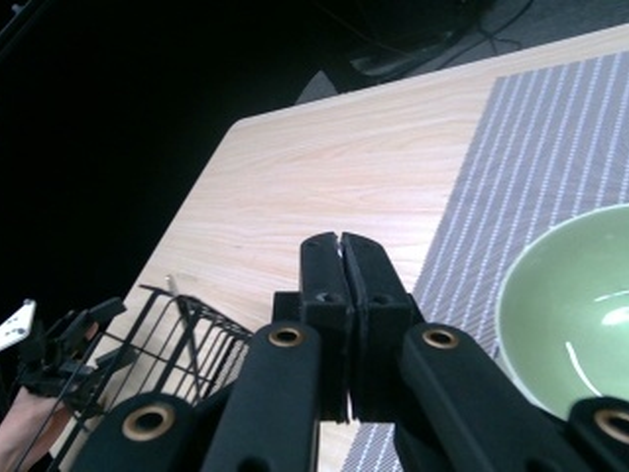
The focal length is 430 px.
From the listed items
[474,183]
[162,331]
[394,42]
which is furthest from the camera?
[394,42]

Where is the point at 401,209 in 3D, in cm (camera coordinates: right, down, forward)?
(8.4, -2.6, 41.8)

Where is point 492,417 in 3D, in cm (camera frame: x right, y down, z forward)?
(2.2, 2.2, 5.4)

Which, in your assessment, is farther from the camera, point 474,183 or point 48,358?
point 48,358

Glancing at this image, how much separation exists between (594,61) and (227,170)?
0.509 metres

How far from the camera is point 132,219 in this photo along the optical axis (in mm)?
1241

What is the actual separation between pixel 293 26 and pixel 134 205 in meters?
0.926

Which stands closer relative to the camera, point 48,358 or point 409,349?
point 409,349

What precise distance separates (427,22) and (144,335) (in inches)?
61.08

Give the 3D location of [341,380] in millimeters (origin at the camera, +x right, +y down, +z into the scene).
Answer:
(5, 27, 80)

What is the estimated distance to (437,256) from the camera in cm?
36.4

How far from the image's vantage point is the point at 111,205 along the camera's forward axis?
47.04 inches

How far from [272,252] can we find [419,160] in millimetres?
196

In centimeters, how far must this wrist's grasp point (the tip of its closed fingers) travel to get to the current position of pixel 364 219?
33.3

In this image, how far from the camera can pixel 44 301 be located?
1.085m

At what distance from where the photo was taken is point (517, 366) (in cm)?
21.7

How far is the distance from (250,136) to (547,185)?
0.501 metres

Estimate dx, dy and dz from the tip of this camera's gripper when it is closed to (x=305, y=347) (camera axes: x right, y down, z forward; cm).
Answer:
(-0.5, 1.1, -4.5)

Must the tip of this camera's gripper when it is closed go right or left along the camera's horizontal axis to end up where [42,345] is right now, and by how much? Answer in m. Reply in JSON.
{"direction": "left", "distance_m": 0.305}

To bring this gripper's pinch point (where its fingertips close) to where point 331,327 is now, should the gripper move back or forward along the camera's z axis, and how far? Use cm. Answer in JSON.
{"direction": "back", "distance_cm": 3.5}

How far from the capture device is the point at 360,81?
1769 millimetres

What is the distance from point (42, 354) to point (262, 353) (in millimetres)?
502

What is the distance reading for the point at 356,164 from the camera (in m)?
0.502

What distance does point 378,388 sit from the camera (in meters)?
0.080

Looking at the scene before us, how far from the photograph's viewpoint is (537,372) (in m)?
0.226

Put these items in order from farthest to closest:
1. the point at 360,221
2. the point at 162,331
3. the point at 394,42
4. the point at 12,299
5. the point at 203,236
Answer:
the point at 394,42 → the point at 12,299 → the point at 203,236 → the point at 162,331 → the point at 360,221

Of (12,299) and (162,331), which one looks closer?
(162,331)
